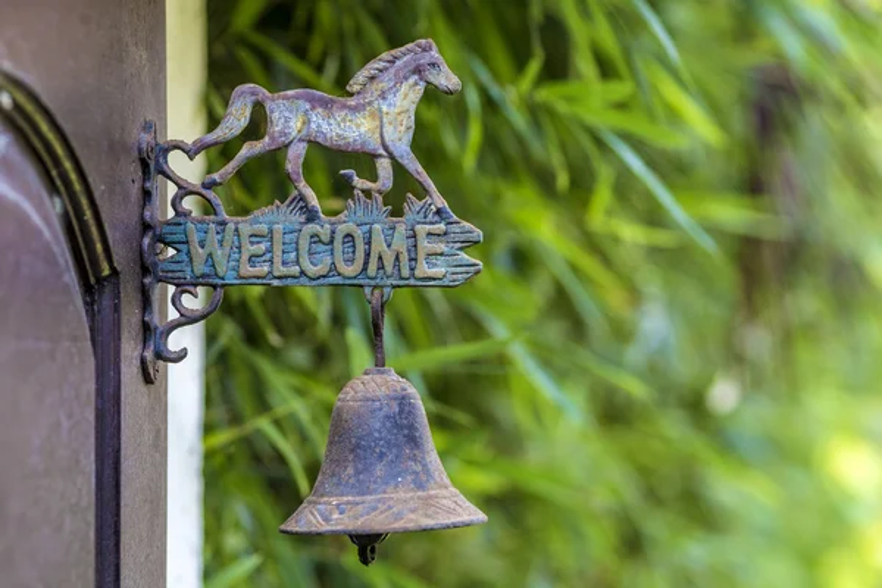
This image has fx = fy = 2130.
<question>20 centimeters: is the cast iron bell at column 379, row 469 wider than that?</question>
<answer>No</answer>
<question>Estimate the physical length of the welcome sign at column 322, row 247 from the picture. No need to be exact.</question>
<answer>17 centimeters</answer>
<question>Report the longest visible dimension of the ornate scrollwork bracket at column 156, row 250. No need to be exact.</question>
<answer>15 centimeters</answer>
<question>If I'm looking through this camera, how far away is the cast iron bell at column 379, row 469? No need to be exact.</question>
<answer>121 centimeters</answer>
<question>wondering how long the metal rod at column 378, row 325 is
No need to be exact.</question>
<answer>4 centimeters</answer>
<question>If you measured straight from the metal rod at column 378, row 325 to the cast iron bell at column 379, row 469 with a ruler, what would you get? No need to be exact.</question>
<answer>8 centimeters</answer>
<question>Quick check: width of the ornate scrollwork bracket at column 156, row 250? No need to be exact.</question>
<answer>5 centimeters</answer>
